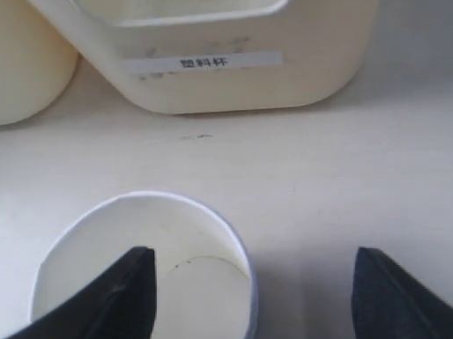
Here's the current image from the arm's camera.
Which direction along each gripper axis, and how far, to get the fingertips on the paper cup at (202, 308)? Left 27 millimetres; down 72 millimetres; forward 76 millimetres
